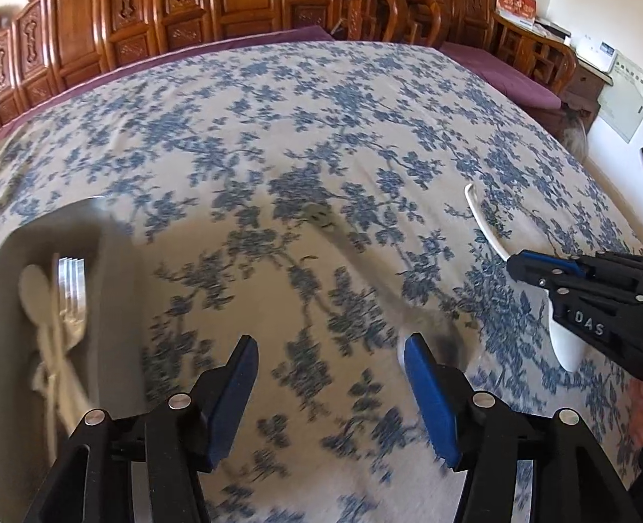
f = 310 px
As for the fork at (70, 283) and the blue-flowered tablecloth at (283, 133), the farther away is the blue-flowered tablecloth.
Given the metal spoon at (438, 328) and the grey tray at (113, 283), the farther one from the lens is the metal spoon.
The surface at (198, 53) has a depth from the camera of 80.3 centimetres.
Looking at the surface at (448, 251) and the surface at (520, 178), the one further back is the surface at (520, 178).
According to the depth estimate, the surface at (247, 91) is 36.0 centimetres from the camera.
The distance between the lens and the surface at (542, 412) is 14.4 centimetres.
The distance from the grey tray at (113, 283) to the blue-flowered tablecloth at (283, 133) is 22.1 centimetres.
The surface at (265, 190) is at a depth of 24.4 centimetres.
